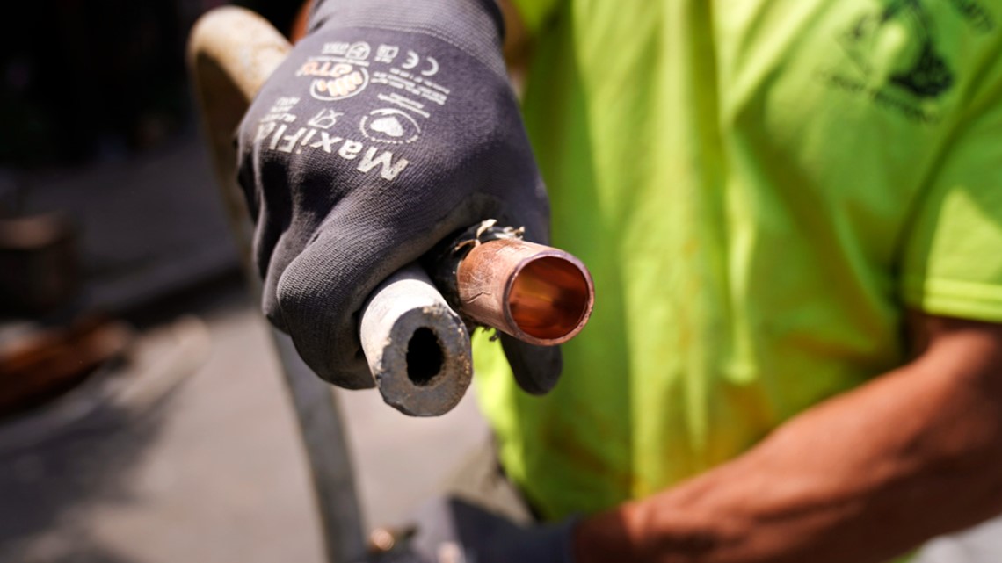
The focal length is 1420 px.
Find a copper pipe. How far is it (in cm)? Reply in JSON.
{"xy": [526, 291], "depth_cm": 42.9}
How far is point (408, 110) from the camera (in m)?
0.473
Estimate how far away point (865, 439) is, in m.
0.602
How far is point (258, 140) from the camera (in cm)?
48.3
